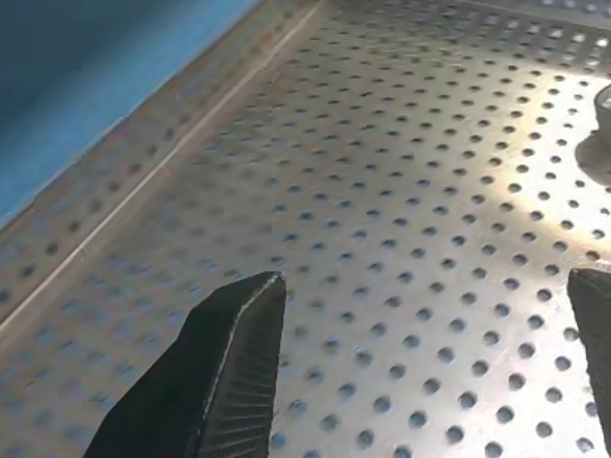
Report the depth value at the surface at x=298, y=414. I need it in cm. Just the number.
22.4
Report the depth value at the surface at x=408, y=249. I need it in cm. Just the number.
27.0
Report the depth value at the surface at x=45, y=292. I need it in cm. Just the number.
28.7
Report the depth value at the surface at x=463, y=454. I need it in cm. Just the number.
20.6
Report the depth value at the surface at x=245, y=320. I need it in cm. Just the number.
8.3
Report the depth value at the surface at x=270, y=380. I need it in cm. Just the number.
9.4
